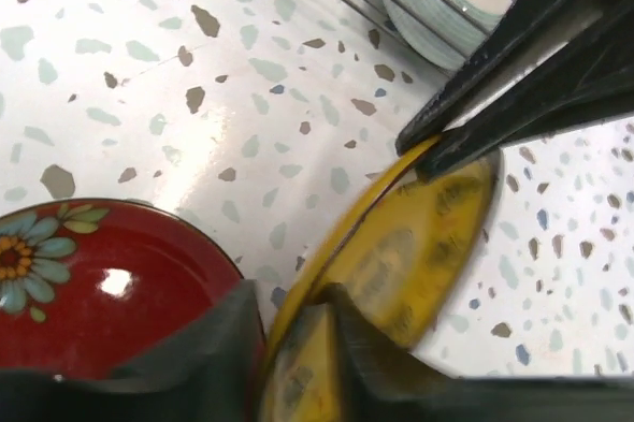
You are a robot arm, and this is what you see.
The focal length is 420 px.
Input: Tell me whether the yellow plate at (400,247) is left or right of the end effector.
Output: right
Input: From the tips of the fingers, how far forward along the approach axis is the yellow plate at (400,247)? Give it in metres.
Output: 0.030
